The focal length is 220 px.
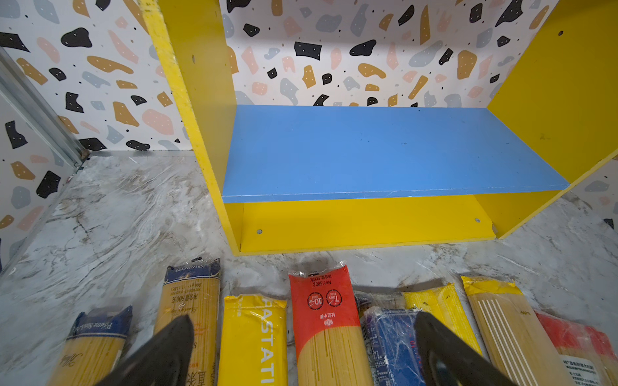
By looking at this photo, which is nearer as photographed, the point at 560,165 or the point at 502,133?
the point at 560,165

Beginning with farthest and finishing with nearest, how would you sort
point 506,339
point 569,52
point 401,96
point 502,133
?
1. point 401,96
2. point 502,133
3. point 569,52
4. point 506,339

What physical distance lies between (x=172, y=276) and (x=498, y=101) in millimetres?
631

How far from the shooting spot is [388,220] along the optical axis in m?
0.428

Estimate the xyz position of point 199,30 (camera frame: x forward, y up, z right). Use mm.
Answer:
(211, 141, -102)

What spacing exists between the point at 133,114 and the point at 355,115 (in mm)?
463

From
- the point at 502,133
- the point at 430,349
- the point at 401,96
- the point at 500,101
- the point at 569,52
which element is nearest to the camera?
the point at 430,349

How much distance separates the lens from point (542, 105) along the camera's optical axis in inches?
14.25

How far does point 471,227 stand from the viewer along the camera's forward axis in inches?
16.98

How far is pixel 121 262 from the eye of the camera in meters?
0.346

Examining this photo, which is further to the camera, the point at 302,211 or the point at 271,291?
the point at 302,211

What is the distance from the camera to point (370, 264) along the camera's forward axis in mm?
380

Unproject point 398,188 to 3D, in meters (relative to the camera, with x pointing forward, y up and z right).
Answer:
(0.296, 0.004, 0.118)

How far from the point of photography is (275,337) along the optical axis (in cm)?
27.9

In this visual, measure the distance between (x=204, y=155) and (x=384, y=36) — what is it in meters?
0.411

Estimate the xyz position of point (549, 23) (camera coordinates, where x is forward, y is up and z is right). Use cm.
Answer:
(35.3, 23.9, 36.4)

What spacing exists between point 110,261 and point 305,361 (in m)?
0.339

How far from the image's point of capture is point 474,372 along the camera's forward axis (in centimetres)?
6.2

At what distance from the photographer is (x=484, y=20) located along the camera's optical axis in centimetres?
44.0

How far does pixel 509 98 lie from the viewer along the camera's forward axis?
16.24 inches

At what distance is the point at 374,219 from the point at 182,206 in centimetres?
36.9

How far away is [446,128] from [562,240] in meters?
0.330
